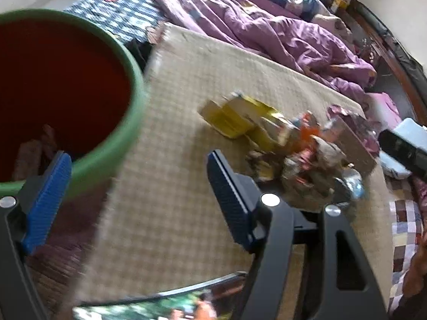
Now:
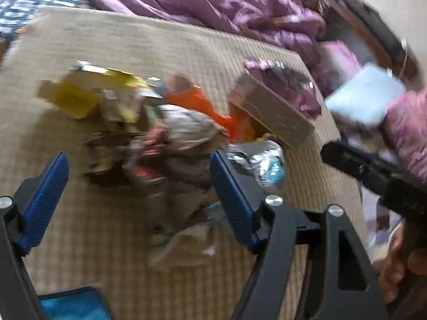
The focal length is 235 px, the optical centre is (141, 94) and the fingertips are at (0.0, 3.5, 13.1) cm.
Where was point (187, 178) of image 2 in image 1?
[320, 188]
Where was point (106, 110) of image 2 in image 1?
[267, 134]
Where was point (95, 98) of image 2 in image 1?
[243, 122]
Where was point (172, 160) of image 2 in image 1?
[317, 174]
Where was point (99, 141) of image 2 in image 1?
[261, 158]
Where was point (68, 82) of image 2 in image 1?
[228, 106]
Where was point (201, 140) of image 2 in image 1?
[336, 161]
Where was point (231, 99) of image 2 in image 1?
[326, 136]
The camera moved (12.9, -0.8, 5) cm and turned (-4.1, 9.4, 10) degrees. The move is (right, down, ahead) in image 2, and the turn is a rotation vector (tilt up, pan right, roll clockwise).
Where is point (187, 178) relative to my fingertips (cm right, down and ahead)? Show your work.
Match in image 1: (320, 188)
Lens distortion: too large to triangulate
Depth by eye ≈ 15.3 cm
Right of the camera ≈ 3.2 cm
Down from the camera ≈ 5.8 cm
From the fingertips = (right, down, depth) - fingertips = (3.2, 5.8, 15.3) - (0.0, 3.5, 13.1) = (3.2, 2.3, 2.2) cm
Between the fingers? no
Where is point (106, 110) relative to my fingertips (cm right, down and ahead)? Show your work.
Match in image 1: (267, 134)
Lens distortion: too large to triangulate
Depth by eye ≈ 20.7 cm
Right of the camera = (x - centre x) · depth / focal length = (106 - 141) · 20.7 / 235 = -3.1 cm
Down from the camera = (y - centre y) · depth / focal length = (110 - 94) · 20.7 / 235 = 1.4 cm
From the fingertips = (right, down, depth) - fingertips = (-3.1, 1.4, 20.7) - (0.0, 3.5, 13.1) = (-3.1, -2.1, 7.6) cm
Between the fingers? no
